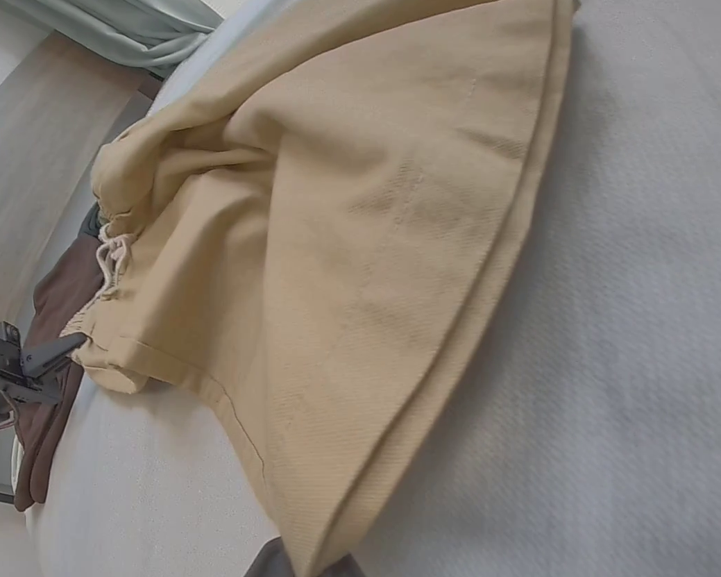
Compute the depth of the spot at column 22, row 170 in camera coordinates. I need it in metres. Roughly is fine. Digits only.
0.73

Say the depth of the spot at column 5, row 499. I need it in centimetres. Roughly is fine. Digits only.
50

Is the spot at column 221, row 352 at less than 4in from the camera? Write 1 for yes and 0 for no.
0

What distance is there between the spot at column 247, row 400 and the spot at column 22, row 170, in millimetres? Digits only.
1135

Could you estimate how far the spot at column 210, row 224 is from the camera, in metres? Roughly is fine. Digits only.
0.16

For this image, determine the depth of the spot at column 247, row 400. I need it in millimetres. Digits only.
138

